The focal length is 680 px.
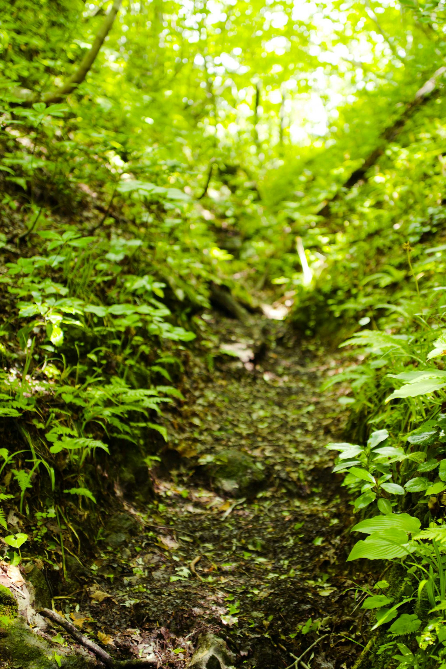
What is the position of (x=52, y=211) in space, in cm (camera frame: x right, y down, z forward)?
(-153, -110, 624)

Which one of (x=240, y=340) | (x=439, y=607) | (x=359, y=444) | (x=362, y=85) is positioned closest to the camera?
(x=439, y=607)

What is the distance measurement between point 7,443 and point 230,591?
1552 millimetres

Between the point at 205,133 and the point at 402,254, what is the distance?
4700 millimetres

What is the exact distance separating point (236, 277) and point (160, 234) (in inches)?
130

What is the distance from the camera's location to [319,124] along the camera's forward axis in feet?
43.7

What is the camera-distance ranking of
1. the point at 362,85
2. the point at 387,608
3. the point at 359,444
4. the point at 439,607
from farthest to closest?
the point at 362,85
the point at 359,444
the point at 387,608
the point at 439,607

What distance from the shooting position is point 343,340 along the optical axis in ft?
24.7

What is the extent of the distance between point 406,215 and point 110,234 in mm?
3477

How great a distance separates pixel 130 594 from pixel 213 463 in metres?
1.59

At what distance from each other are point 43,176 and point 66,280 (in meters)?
1.56

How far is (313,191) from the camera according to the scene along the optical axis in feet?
35.1

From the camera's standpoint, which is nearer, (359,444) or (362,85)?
(359,444)

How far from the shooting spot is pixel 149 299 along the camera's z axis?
18.9 ft

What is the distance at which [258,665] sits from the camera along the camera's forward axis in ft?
11.4

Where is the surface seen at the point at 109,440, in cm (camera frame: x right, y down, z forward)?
(-77, 73, 467)

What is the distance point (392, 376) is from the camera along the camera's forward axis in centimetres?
317

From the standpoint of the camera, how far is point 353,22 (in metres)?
9.26

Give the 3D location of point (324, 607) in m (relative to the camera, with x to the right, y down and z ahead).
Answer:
(0.56, 1.51, 3.72)

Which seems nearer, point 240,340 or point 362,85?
point 240,340

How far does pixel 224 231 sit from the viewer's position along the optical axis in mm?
11121

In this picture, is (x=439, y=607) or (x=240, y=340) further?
(x=240, y=340)

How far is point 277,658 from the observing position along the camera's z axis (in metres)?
3.49
